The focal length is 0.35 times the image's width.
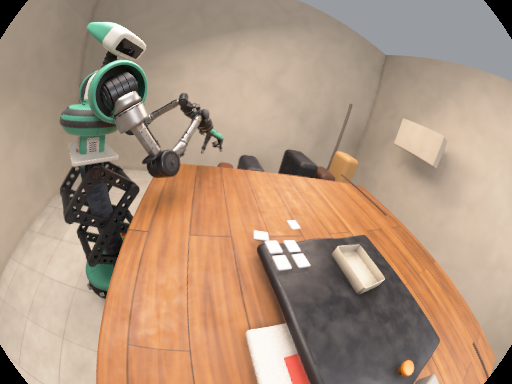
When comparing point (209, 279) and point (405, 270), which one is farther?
point (405, 270)

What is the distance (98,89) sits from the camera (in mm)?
322

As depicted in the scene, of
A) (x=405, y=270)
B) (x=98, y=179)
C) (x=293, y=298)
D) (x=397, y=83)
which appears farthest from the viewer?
(x=397, y=83)

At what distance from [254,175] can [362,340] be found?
86.0 centimetres

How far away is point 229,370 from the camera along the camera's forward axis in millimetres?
217

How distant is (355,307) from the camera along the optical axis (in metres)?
0.332

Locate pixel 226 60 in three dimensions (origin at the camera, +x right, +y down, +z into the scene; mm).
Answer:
(-341, -1520, 1671)

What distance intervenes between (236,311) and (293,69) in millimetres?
2432

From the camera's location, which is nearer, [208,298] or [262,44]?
[208,298]

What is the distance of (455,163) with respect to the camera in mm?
1104

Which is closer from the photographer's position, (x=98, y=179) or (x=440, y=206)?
(x=98, y=179)

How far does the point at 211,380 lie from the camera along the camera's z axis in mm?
190

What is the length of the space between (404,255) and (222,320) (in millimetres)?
847

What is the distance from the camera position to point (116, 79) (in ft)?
1.023

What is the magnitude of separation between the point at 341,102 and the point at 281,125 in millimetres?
1030

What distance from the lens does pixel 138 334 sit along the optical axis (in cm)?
22.3

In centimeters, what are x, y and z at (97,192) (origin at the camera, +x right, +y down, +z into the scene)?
(-66.0, 0.2, 54.3)

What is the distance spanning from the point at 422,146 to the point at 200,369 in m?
2.301

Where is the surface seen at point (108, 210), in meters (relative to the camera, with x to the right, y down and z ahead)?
(-0.661, 0.083, 0.612)

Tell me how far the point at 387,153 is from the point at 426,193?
34.35 inches

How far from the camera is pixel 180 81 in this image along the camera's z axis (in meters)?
1.683

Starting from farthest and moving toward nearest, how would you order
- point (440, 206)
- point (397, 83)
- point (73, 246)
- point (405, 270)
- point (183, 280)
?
1. point (397, 83)
2. point (440, 206)
3. point (73, 246)
4. point (405, 270)
5. point (183, 280)

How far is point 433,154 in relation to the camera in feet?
3.782
